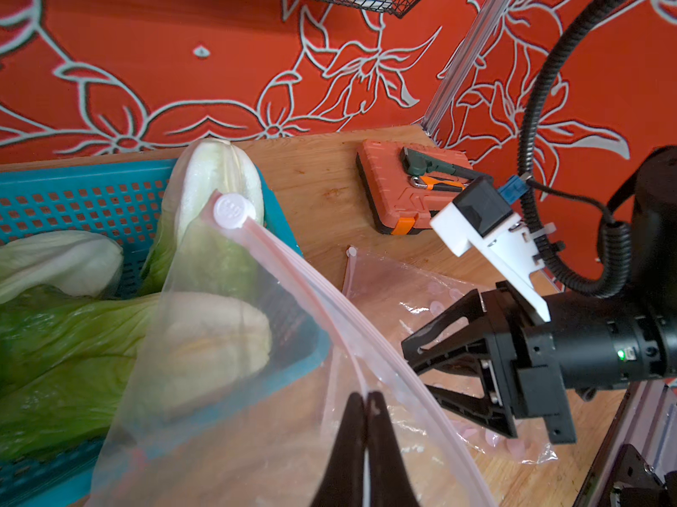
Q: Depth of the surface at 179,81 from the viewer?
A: around 16.9 in
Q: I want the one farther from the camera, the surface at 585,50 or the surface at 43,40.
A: the surface at 585,50
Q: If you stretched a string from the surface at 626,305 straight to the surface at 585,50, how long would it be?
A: around 22.6 in
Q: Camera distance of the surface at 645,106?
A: around 17.0 in
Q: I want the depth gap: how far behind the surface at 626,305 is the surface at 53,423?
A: around 2.3 in
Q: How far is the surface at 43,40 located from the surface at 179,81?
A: around 5.1 in
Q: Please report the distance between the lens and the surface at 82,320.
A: around 8.9 in
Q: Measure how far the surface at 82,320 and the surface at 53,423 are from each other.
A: around 2.5 in
